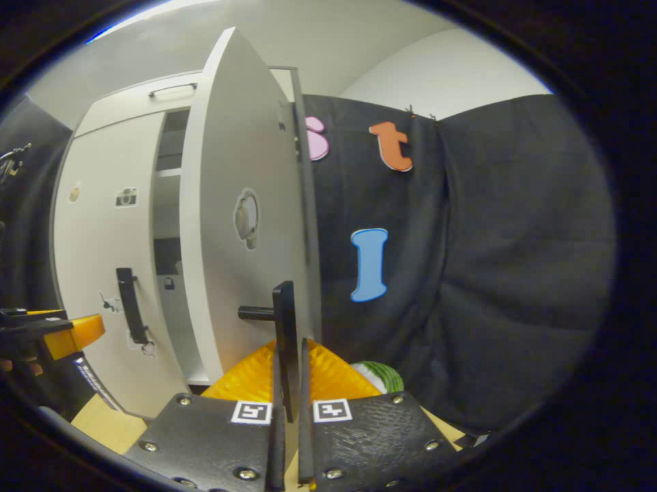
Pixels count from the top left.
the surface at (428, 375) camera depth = 92.7 centimeters
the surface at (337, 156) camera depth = 76.7 centimeters
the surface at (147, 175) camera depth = 24.1 centimeters
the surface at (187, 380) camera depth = 28.3 centimeters
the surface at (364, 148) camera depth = 79.8 centimeters
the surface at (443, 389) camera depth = 79.8 centimeters
